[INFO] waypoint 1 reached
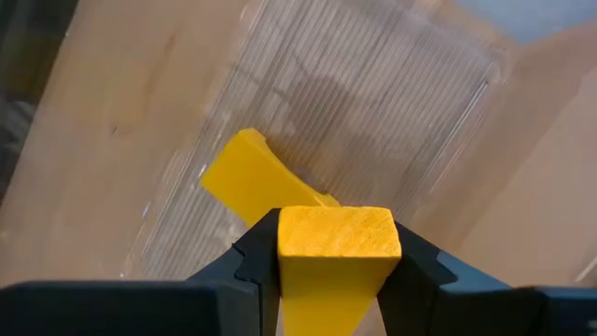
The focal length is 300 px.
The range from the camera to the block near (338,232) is 7.4 centimeters.
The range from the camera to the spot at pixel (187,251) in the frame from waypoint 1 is 15.8 centimeters.
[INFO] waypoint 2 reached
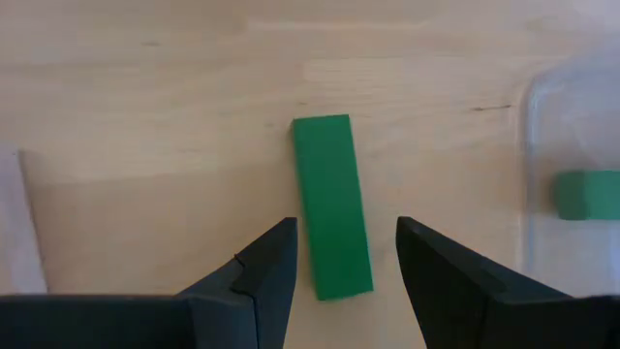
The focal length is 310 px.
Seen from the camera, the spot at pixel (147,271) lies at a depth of 11.3 centimeters.
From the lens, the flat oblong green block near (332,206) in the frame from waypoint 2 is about 11.8 centimeters away.
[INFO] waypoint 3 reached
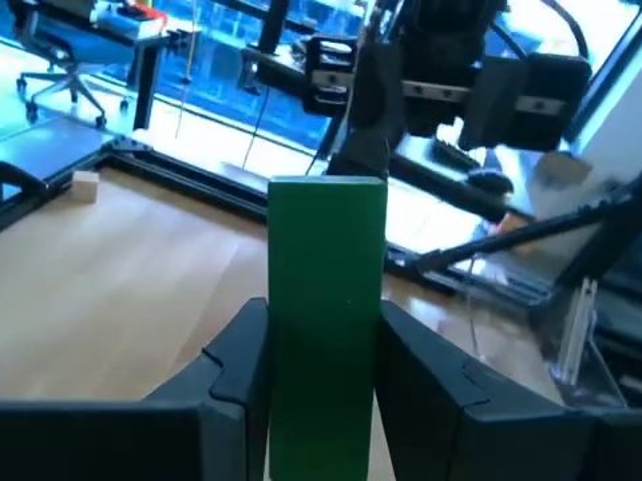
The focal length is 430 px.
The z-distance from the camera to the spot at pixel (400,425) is 8.2 centimeters.
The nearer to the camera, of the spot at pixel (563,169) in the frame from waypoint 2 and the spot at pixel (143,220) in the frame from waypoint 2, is the spot at pixel (143,220) in the frame from waypoint 2.
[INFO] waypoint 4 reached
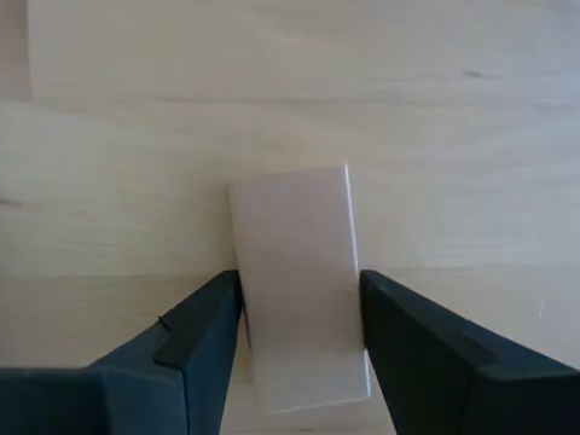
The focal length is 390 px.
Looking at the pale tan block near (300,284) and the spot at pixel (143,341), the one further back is the pale tan block near (300,284).
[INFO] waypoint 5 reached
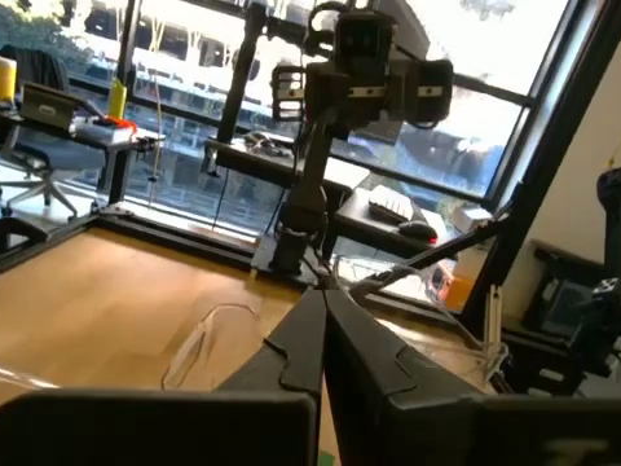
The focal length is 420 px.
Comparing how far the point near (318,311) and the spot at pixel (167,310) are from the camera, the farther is the spot at pixel (167,310).
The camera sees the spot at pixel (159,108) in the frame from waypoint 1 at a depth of 13.8 centimeters.
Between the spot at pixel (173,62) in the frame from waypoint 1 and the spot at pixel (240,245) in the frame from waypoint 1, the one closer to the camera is the spot at pixel (240,245) in the frame from waypoint 1.
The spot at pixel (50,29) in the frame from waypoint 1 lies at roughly 13.0 centimeters from the camera.
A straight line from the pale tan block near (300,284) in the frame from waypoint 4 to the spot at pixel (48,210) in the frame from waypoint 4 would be 7.2 centimeters long.
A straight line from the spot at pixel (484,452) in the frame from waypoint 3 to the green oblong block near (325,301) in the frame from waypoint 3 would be 4.7 centimeters long.
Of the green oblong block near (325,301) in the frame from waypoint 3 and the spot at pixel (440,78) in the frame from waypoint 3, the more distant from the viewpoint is the spot at pixel (440,78) in the frame from waypoint 3.
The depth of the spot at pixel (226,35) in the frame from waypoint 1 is 13.4 centimeters.
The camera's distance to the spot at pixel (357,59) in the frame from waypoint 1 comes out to 13.7 centimeters.
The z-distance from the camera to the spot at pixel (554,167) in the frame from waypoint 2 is 16.8 centimeters.
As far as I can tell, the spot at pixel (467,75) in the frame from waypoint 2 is 15.3 centimeters from the camera.
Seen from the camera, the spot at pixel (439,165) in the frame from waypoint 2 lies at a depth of 14.7 centimeters.
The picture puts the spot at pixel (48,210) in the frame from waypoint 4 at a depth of 10.2 centimeters.
